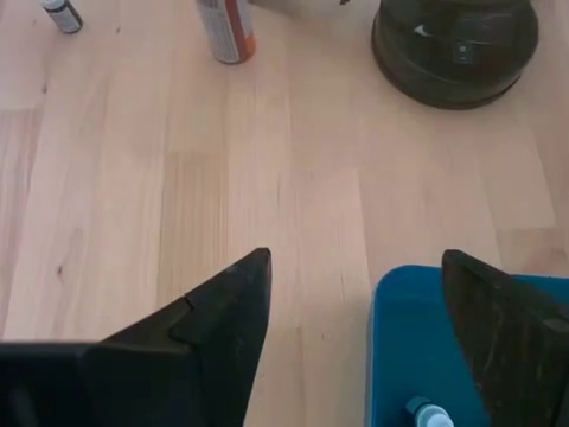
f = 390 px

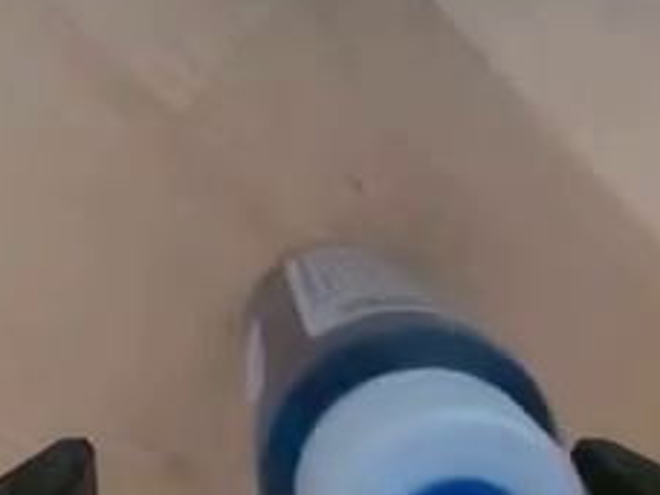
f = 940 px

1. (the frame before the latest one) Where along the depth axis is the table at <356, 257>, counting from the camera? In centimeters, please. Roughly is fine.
26 cm
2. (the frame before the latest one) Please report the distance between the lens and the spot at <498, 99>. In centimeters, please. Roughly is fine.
29 cm
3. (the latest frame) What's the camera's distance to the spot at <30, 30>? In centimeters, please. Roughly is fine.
17 cm
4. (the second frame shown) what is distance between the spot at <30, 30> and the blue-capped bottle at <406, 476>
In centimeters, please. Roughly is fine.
12 cm
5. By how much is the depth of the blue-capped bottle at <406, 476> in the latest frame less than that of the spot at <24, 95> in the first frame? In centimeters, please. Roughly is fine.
23 cm
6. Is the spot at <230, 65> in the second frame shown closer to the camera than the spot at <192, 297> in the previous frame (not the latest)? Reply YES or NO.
NO
